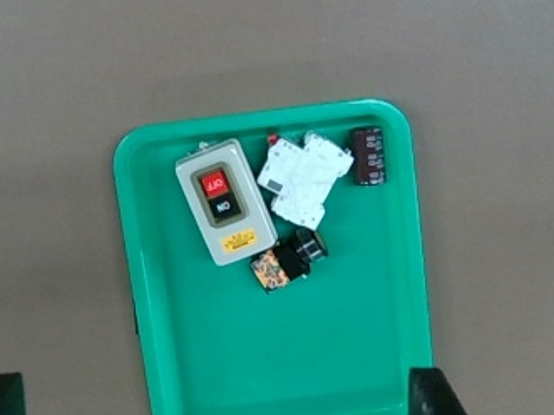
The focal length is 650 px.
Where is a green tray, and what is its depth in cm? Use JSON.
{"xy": [287, 374], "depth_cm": 62.5}
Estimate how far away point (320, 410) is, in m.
0.628
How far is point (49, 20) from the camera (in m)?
0.578
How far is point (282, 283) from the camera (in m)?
0.583
